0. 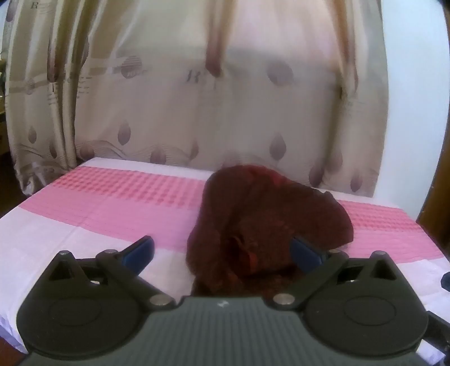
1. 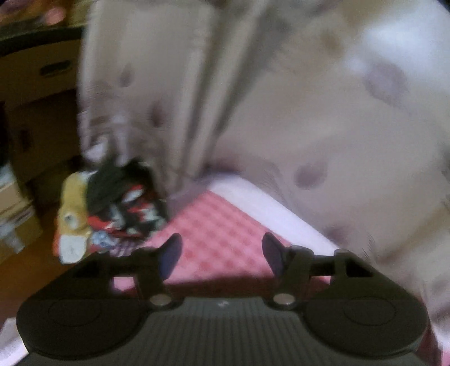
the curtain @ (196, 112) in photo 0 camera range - 57.0 cm
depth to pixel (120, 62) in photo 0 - 50.1 cm
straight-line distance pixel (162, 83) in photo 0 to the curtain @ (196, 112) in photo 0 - 13.8 cm
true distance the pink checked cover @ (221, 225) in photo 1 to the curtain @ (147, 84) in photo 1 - 35.0 cm
